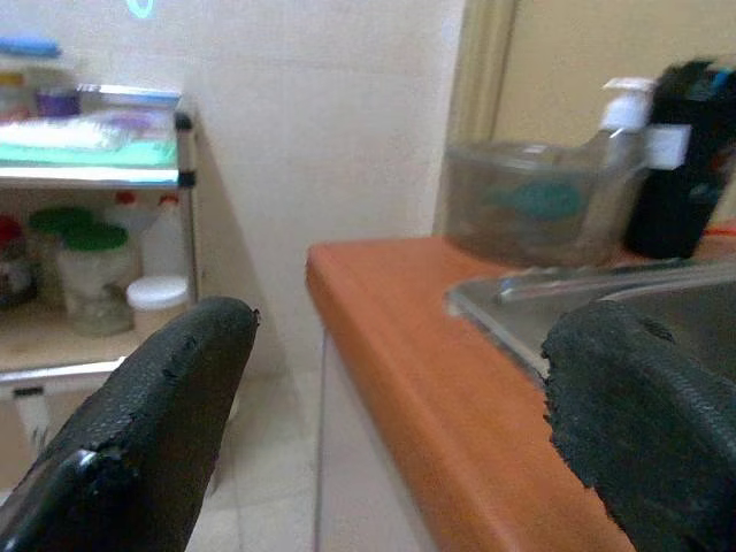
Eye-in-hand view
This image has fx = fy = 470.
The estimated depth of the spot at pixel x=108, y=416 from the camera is 6.0 centimetres.
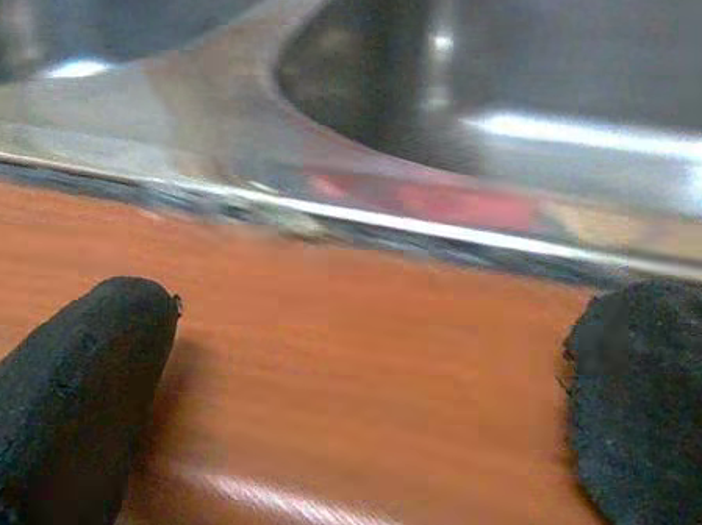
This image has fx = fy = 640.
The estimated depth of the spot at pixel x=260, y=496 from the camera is 8.8 centimetres.
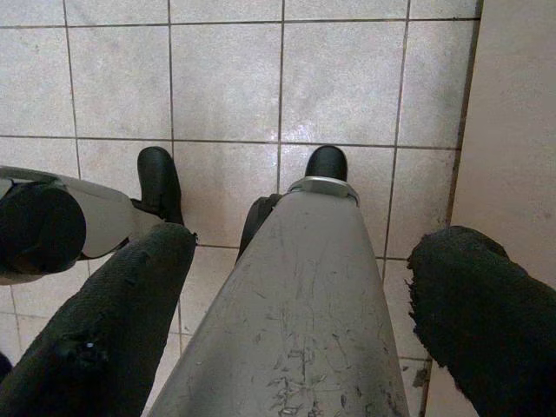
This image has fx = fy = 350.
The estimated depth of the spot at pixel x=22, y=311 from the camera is 77.5 centimetres.
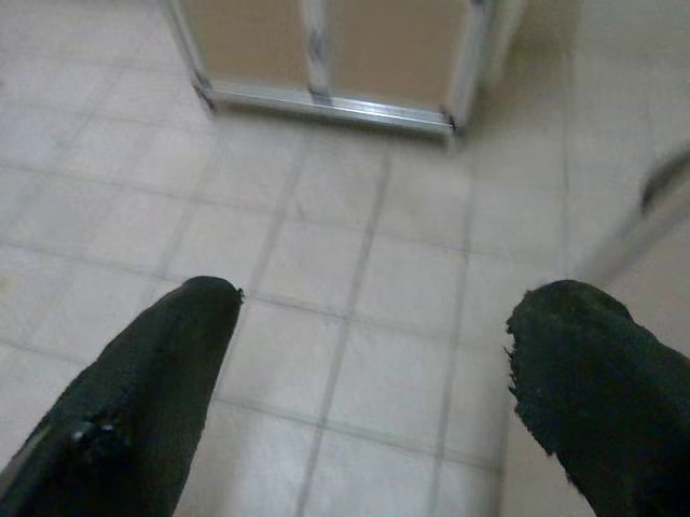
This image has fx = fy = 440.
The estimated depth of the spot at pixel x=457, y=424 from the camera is 70.2 centimetres.
